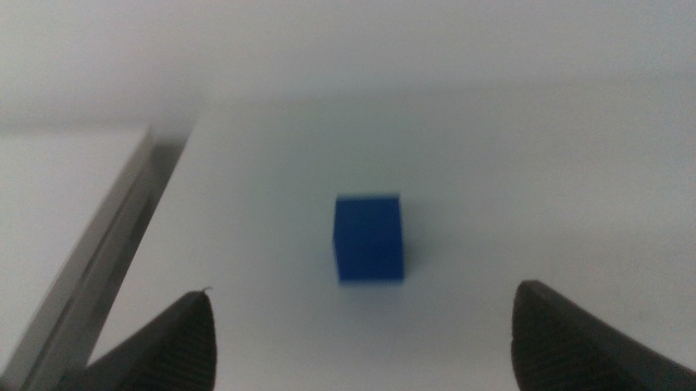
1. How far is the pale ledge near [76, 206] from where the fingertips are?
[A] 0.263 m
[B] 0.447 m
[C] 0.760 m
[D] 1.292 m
[B]
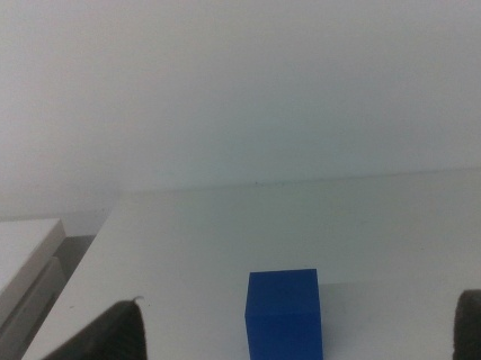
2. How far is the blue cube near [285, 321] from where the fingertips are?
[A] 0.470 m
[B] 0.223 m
[B]
